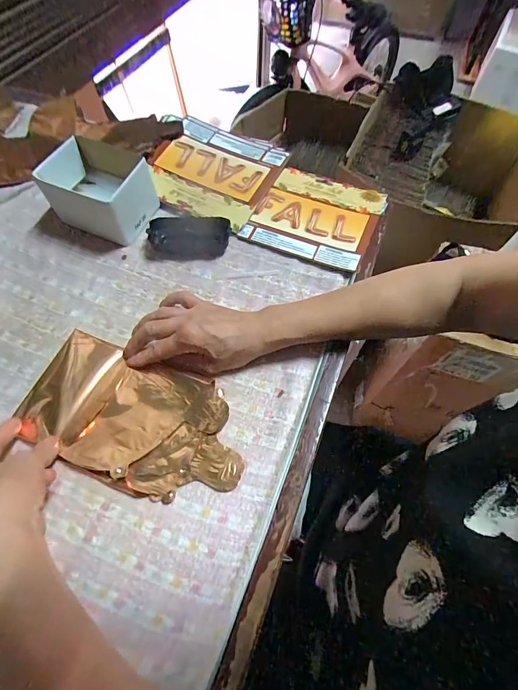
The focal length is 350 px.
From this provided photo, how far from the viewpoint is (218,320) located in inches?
14.96

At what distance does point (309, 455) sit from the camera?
1.147 feet

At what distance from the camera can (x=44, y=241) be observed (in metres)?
0.483

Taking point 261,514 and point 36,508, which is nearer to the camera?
point 36,508

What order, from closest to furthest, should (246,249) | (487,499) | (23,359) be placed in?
(487,499), (23,359), (246,249)

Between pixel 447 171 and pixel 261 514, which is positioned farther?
pixel 447 171

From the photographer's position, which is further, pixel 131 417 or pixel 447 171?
pixel 447 171

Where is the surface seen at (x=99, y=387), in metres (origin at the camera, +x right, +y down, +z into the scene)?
(-0.181, 0.048, 0.393)

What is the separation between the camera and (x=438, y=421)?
2.861 feet

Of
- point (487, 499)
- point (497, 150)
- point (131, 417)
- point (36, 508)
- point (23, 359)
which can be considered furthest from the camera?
point (497, 150)

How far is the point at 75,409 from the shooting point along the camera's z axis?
376mm

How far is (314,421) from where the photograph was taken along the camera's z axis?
36.8 cm

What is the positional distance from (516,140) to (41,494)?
4.597 ft

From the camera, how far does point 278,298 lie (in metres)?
0.451

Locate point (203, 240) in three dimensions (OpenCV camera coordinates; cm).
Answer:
(-7.5, -14.3, 47.7)

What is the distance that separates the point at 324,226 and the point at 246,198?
12.2cm

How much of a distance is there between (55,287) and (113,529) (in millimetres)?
307

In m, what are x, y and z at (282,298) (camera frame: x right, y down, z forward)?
(0.031, -0.061, 0.451)

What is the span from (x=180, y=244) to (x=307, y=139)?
1071 mm

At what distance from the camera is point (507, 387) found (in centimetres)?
69.4

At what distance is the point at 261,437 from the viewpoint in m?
0.370

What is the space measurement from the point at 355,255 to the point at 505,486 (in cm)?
33.2

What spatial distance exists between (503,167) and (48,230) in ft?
4.234
